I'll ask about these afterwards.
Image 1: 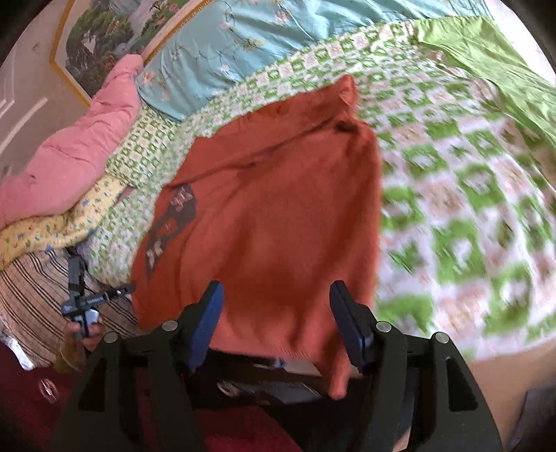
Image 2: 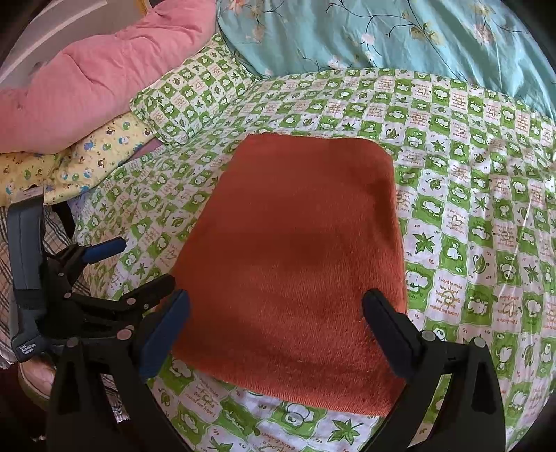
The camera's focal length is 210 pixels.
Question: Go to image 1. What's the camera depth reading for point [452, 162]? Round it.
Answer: 13 cm

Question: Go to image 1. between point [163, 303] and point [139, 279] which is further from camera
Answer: point [139, 279]

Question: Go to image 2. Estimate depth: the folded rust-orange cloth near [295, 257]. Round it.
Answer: 17 cm

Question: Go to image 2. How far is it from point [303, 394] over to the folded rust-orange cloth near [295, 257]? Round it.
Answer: 11 cm

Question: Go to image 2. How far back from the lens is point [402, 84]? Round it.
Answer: 30 cm

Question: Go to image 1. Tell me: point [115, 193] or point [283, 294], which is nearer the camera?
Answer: point [283, 294]

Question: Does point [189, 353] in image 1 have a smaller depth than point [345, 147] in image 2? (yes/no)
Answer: yes

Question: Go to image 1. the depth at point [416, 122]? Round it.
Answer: 19 cm

